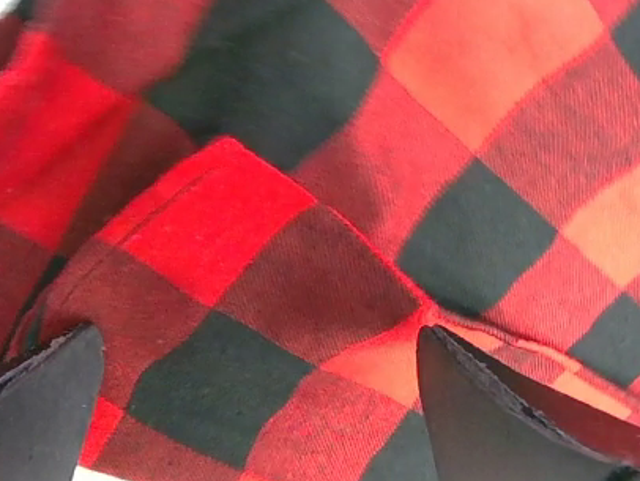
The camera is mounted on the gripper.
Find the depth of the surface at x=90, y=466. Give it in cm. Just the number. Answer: 15.7
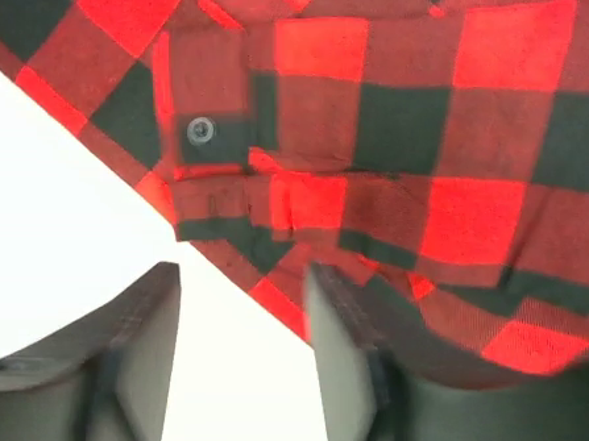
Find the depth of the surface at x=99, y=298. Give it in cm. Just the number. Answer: 28.7
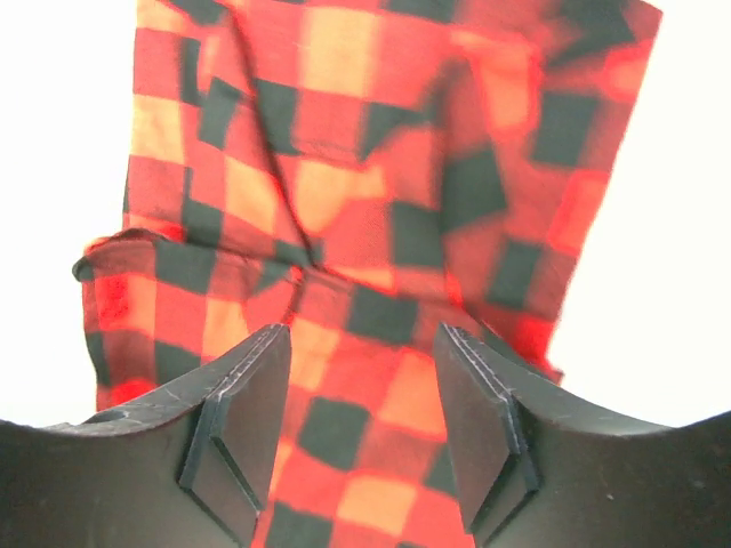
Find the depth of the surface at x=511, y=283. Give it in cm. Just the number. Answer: 22.6
